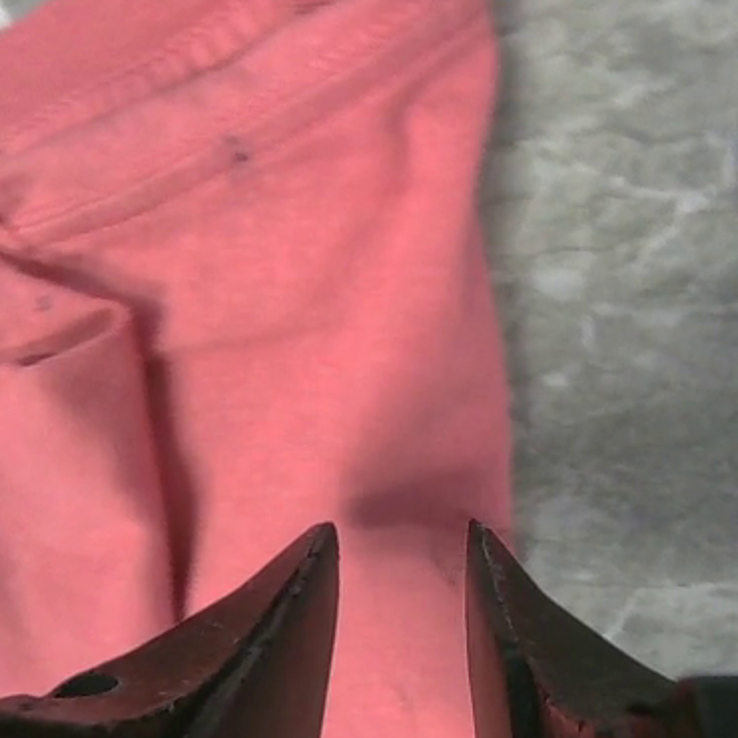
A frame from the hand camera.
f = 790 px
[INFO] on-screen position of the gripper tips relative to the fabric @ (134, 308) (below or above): Below
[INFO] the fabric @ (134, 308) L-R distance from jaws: Left 52 mm
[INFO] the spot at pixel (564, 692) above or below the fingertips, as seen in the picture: Below
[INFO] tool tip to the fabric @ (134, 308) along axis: 38 mm
